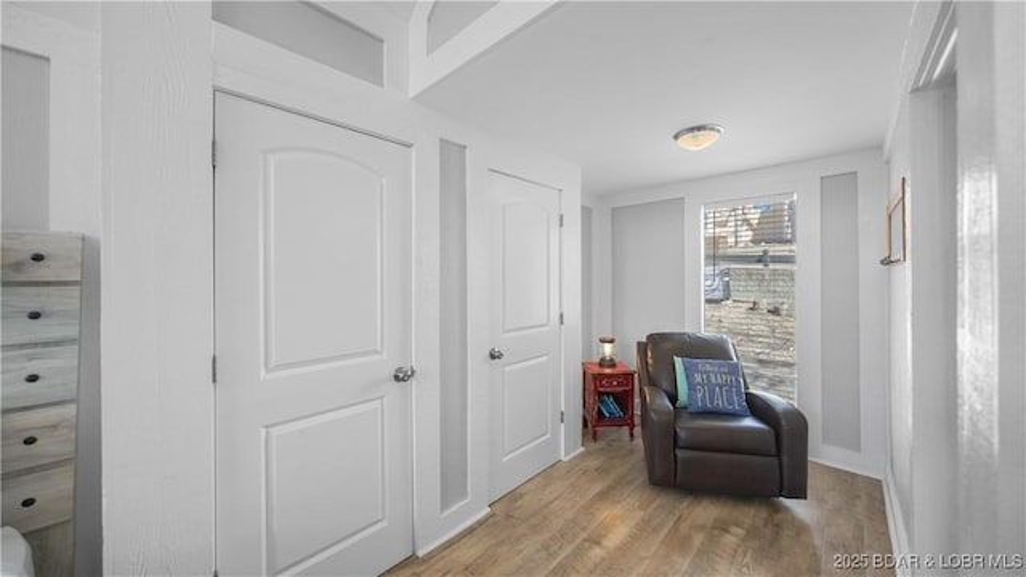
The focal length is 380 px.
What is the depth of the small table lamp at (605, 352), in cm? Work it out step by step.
Edge pixels: (607, 336), (607, 367)
Actual span ≈ 28.1 cm
Apparent span = 367 - 336 = 31 px
Distance from the camera = focal length · actual span / apparent span = 380 · 28.1 / 31 = 344.5 cm
